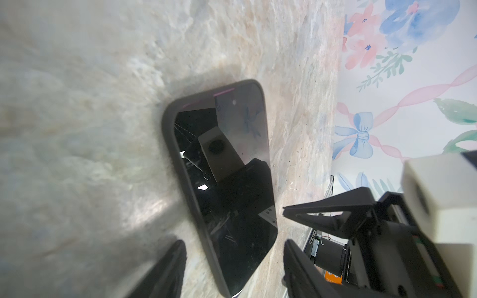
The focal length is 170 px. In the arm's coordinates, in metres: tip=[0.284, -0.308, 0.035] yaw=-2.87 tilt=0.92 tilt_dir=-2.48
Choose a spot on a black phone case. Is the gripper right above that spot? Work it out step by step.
Black phone case: pixel (176, 106)
Spot straight below the gripper: (211, 236)
Offset right in the picture ≈ -0.019 m
Offset up in the picture ≈ 0.073 m
Picture right, in the arm's axes = (cos(yaw), sin(yaw)) = (cos(-2.87), sin(-2.87)) = (-0.963, -0.268)
Picture up, in the arm's axes = (-sin(yaw), cos(yaw)) = (0.268, -0.963)
Move = offset right * picture right + offset up * picture up = -0.019 * (-0.963, -0.268) + 0.073 * (0.268, -0.963) = (0.038, -0.065) m
New position = tip + move = (0.284, -0.308) + (0.038, -0.065) = (0.322, -0.373) m
Distance to move = sqrt(0.038^2 + (-0.065)^2) = 0.075 m
Lined up (within 0.02 m)? 0.075 >= 0.02, so no
